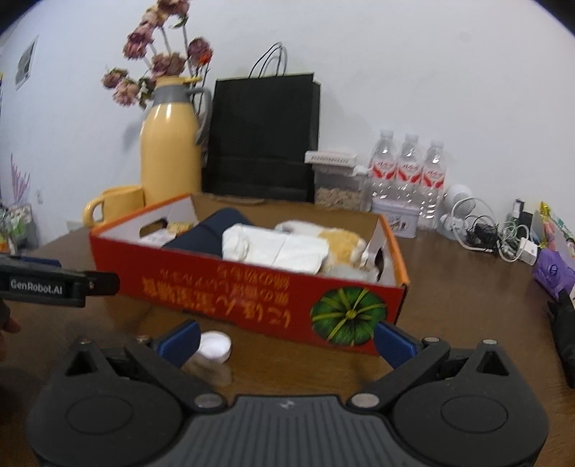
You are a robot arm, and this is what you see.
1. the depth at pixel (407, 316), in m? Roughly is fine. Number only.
0.26
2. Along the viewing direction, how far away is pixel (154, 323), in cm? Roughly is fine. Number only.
23
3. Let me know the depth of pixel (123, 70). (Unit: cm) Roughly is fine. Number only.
50
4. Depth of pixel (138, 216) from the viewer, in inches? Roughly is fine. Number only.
13
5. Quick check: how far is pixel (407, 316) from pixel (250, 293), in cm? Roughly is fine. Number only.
17
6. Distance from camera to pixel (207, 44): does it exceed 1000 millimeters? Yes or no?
no
